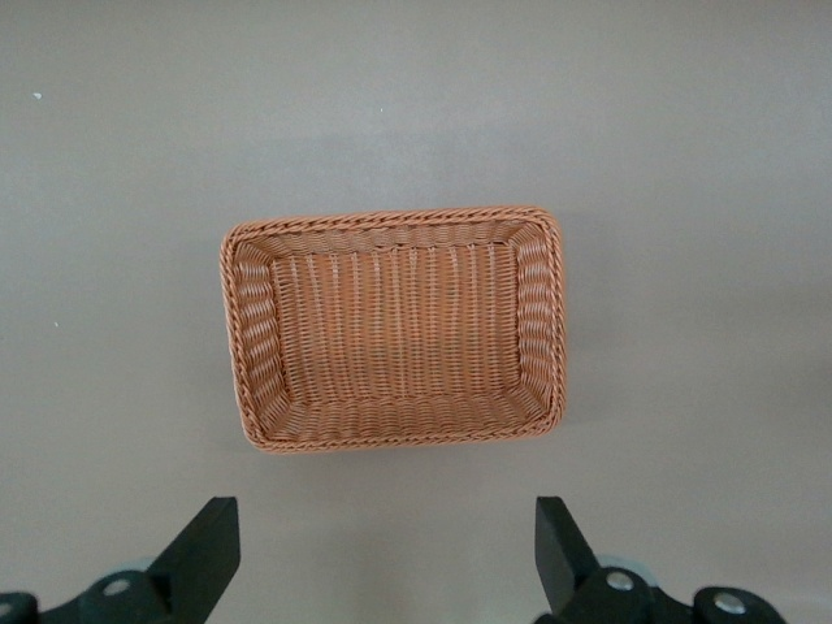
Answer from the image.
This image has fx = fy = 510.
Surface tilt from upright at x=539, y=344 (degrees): 17
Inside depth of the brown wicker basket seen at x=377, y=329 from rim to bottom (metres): 0.063
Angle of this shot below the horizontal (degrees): 82
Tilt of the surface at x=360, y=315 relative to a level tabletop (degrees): 1
